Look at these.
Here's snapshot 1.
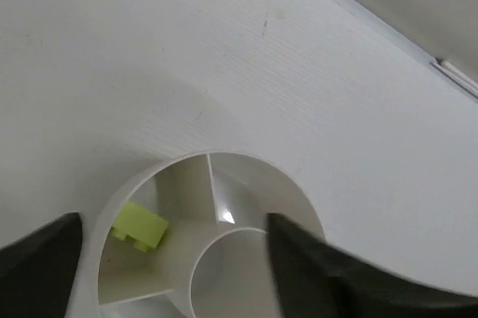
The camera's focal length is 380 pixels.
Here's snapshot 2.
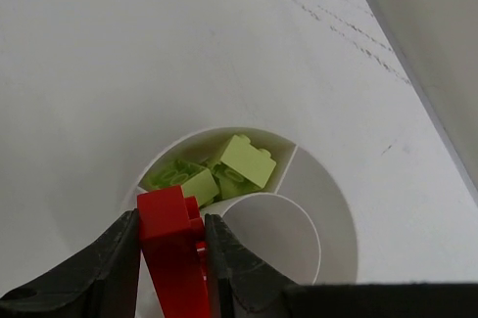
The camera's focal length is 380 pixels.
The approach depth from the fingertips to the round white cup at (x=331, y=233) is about 45 mm.
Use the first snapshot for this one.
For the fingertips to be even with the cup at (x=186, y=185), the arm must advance 75 mm.
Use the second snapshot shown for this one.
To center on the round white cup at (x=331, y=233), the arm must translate right.
